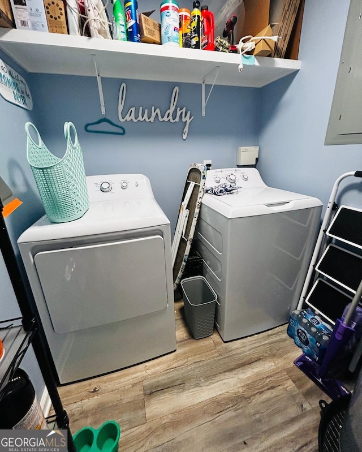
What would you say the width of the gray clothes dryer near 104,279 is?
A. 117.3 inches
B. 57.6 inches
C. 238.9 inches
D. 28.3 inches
D.
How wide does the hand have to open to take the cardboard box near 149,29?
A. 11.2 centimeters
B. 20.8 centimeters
A.
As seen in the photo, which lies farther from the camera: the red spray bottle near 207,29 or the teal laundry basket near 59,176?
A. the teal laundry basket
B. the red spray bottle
B.
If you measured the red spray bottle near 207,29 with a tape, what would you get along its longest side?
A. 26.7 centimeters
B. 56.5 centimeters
A.
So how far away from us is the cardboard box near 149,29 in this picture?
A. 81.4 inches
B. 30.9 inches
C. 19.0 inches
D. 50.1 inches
D.
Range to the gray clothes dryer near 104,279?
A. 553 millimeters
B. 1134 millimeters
B.
